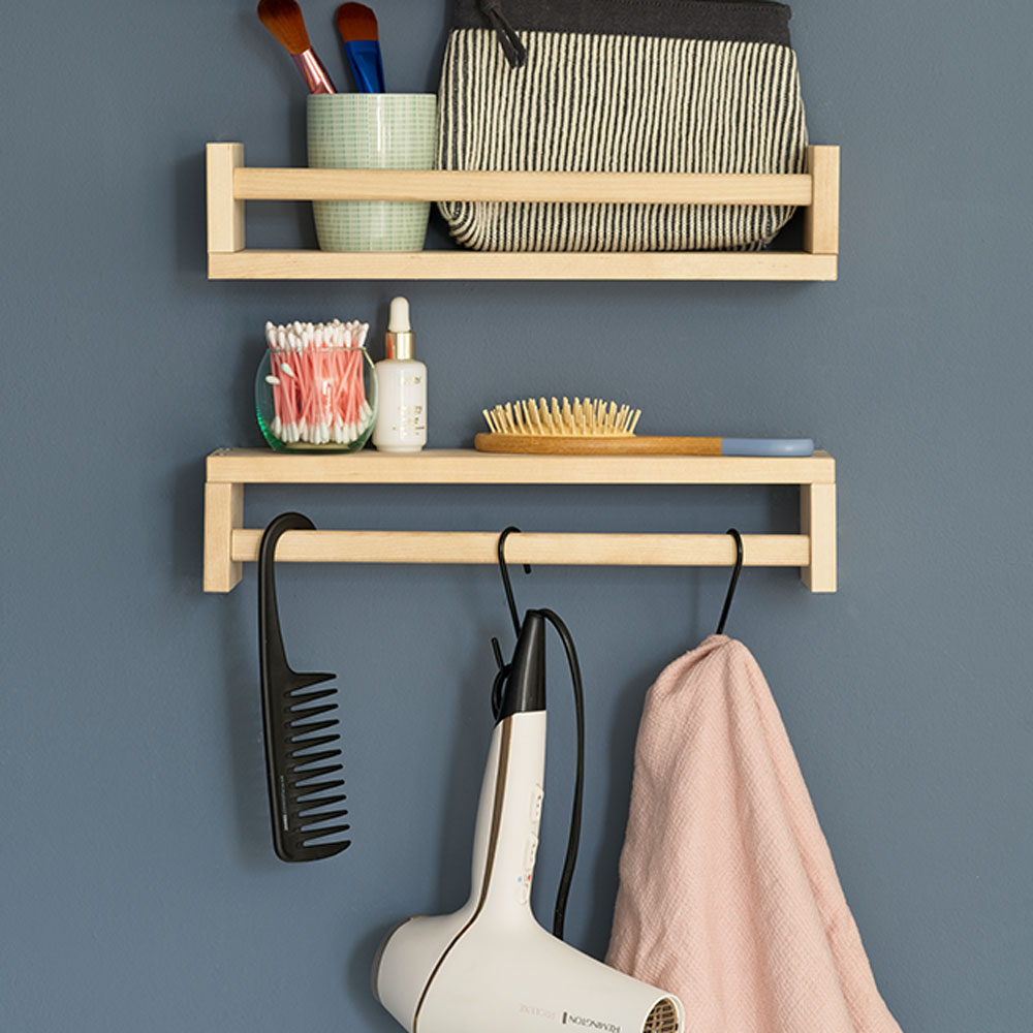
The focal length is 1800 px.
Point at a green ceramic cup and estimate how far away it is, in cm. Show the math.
Position in the image: (372, 149)
Edges: (370, 250), (372, 93)
Size in the image = √((372 − 370)² + (250 − 93)²) = 157 px
Real size ≈ 9.8 cm
Distance = focal length × real size / size in the image = 1800 × 9.8 / 157 = 112.4 cm
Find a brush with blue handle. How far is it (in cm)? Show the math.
Position in the image: (609, 432)
Edges: (486, 419), (811, 450)
Size in the image = √((811 − 486)² + (450 − 419)²) = 326 px
Real size ≈ 20.7 cm
Distance = focal length × real size / size in the image = 1800 × 20.7 / 326 = 114.3 cm
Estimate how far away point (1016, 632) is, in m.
1.185
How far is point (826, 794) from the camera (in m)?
1.194
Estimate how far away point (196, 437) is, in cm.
118.6
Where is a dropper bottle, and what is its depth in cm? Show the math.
Position in the image: (400, 386)
Edges: (400, 298), (400, 450)
Size in the image = 450 − 298 = 152 px
Real size ≈ 9.7 cm
Distance = focal length × real size / size in the image = 1800 × 9.7 / 152 = 114.9 cm
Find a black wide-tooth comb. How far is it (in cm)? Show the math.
Position in the image: (295, 727)
Edges: (271, 523), (311, 857)
Size in the image = √((311 − 271)² + (857 − 523)²) = 336 px
Real size ≈ 21.1 cm
Distance = focal length × real size / size in the image = 1800 × 21.1 / 336 = 113.0 cm
